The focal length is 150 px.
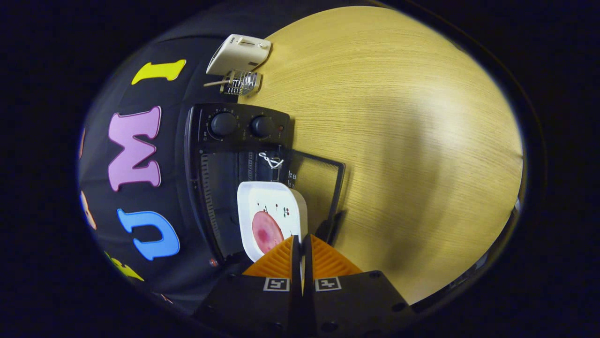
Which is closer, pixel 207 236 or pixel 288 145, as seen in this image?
pixel 207 236

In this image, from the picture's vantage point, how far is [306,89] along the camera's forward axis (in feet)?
0.813

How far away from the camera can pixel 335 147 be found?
236 mm

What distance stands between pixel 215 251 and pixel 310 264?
0.744 feet

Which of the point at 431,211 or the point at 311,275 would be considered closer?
the point at 311,275

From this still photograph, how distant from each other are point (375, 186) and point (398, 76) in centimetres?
19.5

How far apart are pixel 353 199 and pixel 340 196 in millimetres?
22

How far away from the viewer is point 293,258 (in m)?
0.098

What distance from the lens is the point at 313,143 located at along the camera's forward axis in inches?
10.27

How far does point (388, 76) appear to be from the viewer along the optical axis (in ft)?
0.502

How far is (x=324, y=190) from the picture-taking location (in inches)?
10.34

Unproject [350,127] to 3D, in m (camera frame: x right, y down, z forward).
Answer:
(0.069, -0.082, 0.214)

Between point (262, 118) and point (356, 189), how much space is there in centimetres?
19.0

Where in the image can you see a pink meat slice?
(266, 232)

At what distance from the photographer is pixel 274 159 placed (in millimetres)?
261

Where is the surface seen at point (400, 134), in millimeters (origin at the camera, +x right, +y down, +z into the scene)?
(127, -61, 170)

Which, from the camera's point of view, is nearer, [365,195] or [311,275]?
[311,275]

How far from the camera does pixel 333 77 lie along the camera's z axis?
20.7 cm
